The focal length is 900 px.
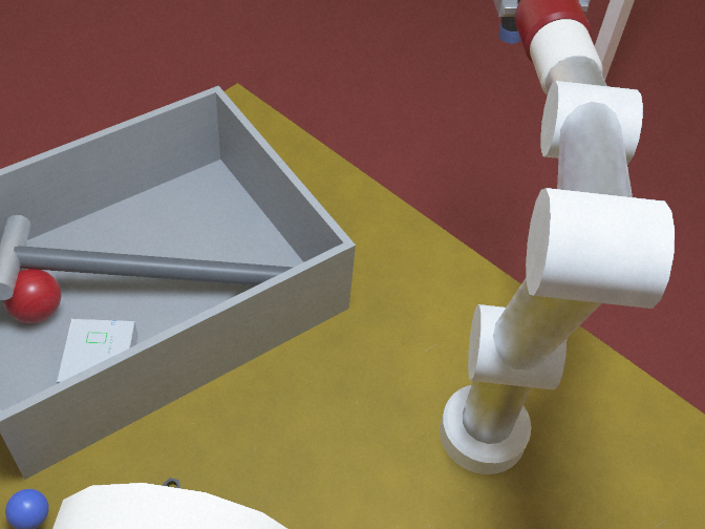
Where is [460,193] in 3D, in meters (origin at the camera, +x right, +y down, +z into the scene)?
(0.259, -0.170, 2.167)

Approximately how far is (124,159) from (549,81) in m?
0.521

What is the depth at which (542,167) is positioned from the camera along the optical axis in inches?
88.18

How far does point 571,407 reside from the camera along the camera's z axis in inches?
39.77

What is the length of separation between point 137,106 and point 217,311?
149.2 cm

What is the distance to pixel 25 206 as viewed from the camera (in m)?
1.063

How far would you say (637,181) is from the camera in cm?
223.2

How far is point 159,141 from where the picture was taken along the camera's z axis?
1118 mm

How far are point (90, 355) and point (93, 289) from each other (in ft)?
0.380

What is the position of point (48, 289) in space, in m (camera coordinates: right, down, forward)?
(-0.336, 0.027, 0.999)

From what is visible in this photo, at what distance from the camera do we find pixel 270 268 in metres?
1.051

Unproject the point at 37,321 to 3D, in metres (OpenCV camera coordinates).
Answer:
(-0.353, 0.064, 1.011)

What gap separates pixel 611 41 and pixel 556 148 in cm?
131.0

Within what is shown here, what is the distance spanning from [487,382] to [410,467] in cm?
17.1

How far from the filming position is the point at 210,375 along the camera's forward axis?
991 mm

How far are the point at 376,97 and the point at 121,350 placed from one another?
151.0cm

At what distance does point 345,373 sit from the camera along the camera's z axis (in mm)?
1019

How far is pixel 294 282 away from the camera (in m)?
0.960
